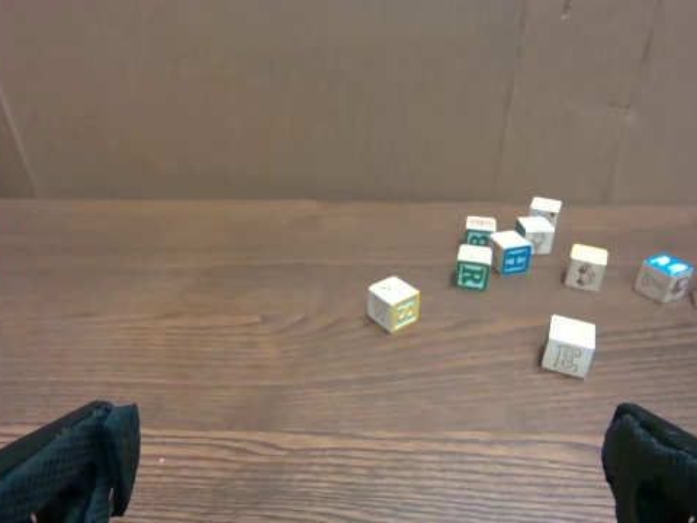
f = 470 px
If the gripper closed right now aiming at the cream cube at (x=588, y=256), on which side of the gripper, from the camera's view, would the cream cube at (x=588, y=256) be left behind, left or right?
right

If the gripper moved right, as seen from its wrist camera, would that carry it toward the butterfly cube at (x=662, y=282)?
yes

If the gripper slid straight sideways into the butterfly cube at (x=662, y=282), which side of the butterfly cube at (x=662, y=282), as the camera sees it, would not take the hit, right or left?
right

